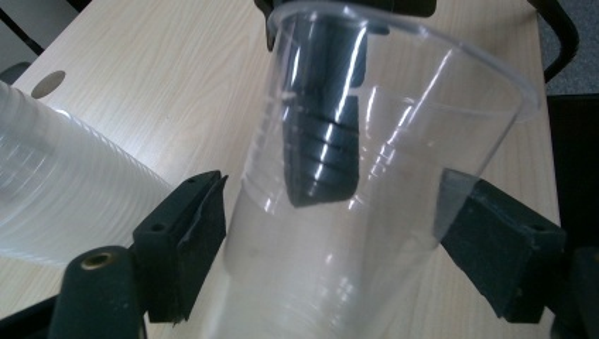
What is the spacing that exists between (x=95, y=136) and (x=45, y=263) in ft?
0.230

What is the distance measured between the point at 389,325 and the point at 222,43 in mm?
293

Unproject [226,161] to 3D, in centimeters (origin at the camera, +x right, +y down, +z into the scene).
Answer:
(-5.4, -0.6, 22.9)

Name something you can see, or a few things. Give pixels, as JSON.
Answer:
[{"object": "cup", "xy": [368, 239]}]

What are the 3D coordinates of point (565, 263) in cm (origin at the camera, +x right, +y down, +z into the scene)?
(5.9, 2.1, 6.7)

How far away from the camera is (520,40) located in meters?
0.206

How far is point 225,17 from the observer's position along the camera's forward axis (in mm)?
341

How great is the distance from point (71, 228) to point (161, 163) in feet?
0.367

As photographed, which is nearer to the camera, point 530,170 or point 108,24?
point 530,170

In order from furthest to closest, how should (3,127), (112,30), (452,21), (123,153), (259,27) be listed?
(112,30) > (259,27) > (452,21) > (123,153) > (3,127)

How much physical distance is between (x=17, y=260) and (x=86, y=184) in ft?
0.554

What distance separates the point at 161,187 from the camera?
0.196 metres

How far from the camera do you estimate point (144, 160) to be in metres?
0.257

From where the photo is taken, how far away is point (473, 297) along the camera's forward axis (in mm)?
140

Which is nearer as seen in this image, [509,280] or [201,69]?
[509,280]

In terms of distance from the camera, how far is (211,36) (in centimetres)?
33.0

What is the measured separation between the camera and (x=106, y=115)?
0.311 metres

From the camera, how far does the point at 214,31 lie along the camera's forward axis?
333 mm
